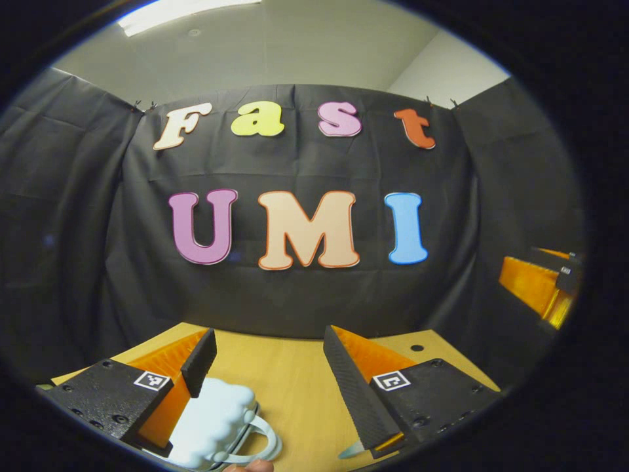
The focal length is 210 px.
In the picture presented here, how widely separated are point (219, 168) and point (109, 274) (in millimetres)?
730

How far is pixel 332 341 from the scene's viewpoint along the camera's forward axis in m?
0.13

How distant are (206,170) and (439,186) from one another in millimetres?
904

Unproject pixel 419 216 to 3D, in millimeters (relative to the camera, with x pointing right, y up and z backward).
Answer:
(394, 84, -712)

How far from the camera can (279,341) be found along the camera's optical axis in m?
0.67

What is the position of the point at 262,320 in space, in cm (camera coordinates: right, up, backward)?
(-17.5, -34.3, -67.8)

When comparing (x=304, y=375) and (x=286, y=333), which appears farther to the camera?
(x=286, y=333)

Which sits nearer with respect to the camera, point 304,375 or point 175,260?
point 304,375

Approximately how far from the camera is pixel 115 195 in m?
0.59

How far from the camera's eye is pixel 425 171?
2.382 ft

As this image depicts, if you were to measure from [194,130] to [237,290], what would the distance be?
721 mm

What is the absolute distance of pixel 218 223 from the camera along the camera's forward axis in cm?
64.3

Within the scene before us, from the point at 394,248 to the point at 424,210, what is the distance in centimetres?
20.9

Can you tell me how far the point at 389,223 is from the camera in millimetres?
704

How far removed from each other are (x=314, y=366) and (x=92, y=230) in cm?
104.4

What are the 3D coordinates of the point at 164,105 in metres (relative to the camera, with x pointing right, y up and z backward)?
(-0.638, 0.705, -0.598)

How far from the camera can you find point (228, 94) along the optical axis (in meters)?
0.64

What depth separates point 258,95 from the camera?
651mm

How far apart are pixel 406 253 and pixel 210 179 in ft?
2.46

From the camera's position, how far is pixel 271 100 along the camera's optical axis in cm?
65.7
